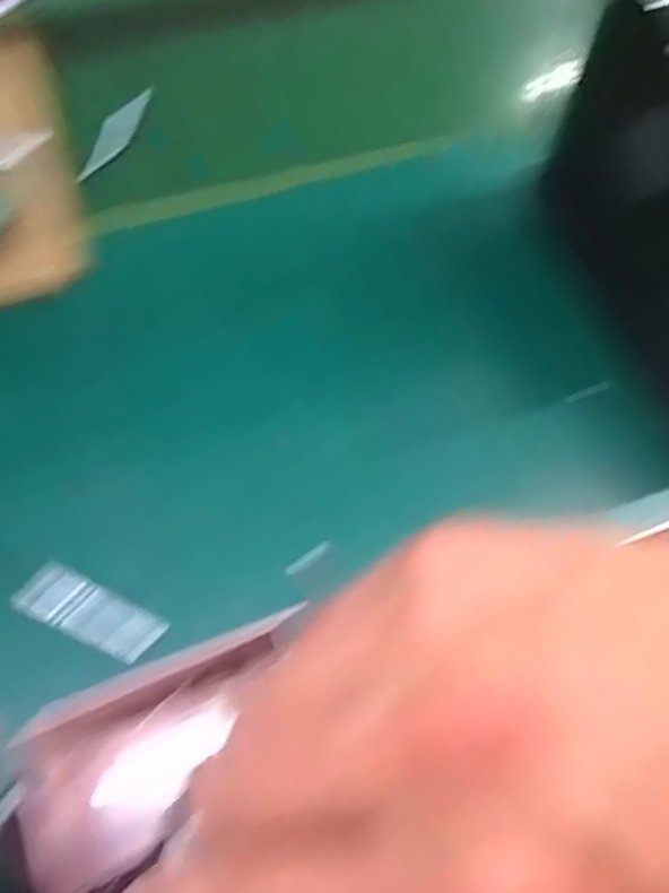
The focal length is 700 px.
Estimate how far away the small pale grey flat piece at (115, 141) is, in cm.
44.3
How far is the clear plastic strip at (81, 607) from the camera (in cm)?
30.2
